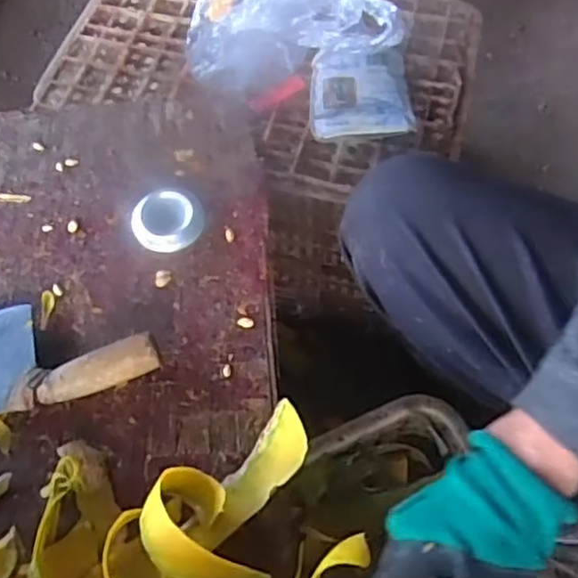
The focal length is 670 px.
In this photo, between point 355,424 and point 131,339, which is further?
point 355,424

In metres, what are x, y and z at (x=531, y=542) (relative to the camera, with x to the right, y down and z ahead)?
(0.136, 0.141, 0.401)

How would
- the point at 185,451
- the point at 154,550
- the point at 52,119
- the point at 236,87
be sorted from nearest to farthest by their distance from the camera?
the point at 154,550, the point at 185,451, the point at 52,119, the point at 236,87

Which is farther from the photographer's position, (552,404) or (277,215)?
(277,215)

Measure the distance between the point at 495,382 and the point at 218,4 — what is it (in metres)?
0.553

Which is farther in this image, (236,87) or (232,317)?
(236,87)

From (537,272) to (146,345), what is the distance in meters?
0.302

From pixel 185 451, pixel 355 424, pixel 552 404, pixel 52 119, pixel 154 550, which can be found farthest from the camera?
pixel 52 119

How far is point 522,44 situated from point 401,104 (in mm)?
571

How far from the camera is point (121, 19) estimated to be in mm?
864

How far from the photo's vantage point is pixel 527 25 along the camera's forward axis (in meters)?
1.189

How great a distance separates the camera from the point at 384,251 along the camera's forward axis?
550 millimetres

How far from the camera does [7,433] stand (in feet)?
1.739

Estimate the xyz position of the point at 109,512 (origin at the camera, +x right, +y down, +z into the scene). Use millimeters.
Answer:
(-129, 159, 502)

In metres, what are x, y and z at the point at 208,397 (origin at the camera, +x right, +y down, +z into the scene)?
(-0.063, 0.084, 0.542)

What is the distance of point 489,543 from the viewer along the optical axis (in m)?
0.400

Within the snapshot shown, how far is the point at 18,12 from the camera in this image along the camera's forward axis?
129.6 cm

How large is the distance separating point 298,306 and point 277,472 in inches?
18.17

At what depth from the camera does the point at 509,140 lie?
3.604ft

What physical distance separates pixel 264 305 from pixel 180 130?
0.708 ft

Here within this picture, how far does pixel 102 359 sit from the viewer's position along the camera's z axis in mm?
526

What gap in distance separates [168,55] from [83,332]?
427 millimetres

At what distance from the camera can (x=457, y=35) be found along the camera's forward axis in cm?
84.1
